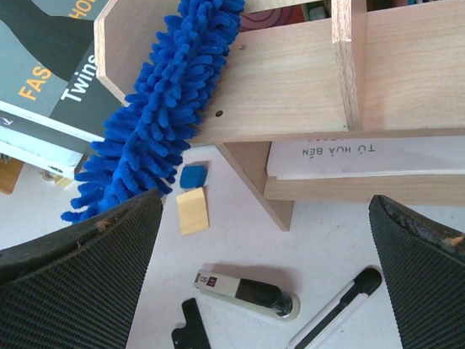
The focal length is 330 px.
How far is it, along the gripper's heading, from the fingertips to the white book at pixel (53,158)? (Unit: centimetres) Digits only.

11.5

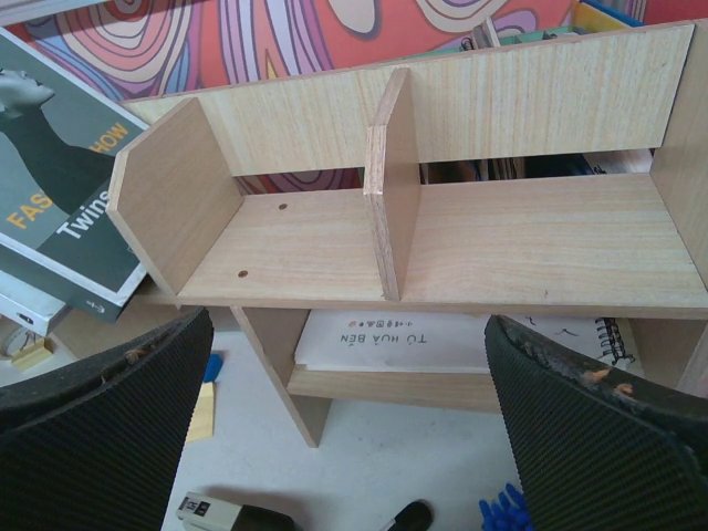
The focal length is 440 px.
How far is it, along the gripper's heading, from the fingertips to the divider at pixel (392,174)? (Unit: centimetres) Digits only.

13.6

